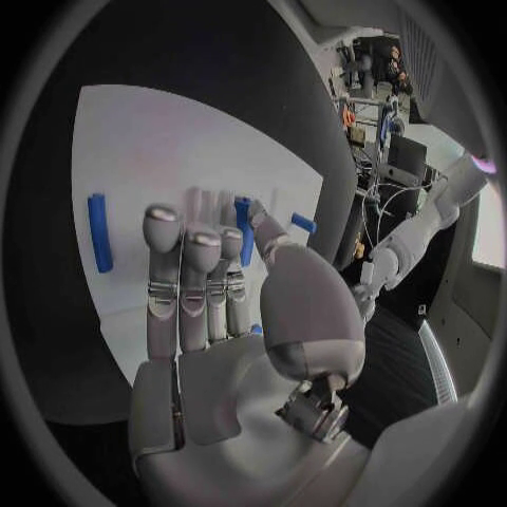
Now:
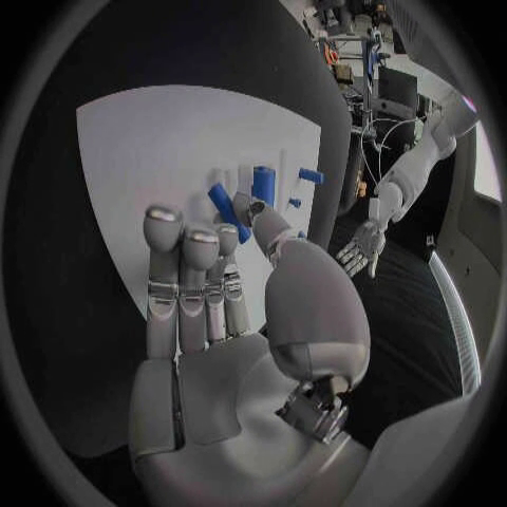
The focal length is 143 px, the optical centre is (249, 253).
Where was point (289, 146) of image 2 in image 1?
[286, 187]
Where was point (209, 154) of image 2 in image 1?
[195, 171]
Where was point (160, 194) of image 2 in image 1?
[137, 194]
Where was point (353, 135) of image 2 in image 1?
[357, 197]
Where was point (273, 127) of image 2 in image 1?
[270, 163]
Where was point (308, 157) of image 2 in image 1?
[306, 205]
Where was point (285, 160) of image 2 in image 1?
[279, 200]
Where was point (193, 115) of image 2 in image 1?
[187, 127]
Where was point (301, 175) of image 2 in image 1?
[294, 221]
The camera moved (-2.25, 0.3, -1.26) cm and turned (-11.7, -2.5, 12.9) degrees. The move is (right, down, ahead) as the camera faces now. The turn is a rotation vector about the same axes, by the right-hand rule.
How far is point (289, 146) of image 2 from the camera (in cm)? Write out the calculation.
Match in image 1: (286, 187)
Lens distortion: too large to triangulate
Depth by eye ≈ 19.5 cm
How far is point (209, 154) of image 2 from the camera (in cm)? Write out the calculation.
Match in image 1: (195, 171)
Lens distortion: too large to triangulate
Depth by eye ≈ 12.2 cm
